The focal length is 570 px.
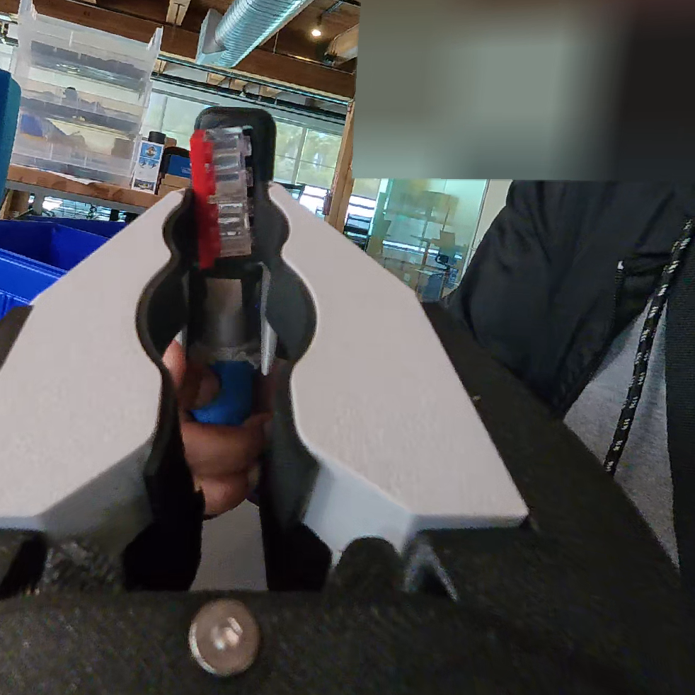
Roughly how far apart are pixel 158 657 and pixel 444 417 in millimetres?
45

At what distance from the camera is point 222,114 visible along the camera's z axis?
291mm

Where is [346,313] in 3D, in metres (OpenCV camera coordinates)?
(-0.001, -0.006, 0.095)

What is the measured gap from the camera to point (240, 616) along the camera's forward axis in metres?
0.056

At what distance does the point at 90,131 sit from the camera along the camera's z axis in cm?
155.2

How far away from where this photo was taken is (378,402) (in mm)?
83

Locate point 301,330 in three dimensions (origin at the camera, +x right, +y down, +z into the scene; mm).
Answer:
(-8, -3, 97)

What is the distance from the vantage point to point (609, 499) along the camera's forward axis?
0.077 m

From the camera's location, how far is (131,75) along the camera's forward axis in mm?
1614

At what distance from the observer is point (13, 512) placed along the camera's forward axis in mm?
61

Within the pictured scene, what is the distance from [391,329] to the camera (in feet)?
0.309

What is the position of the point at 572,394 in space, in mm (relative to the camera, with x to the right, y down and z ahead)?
(128, 23, 391)

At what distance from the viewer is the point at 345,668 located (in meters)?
0.055

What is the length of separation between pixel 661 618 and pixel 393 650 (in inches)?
1.11
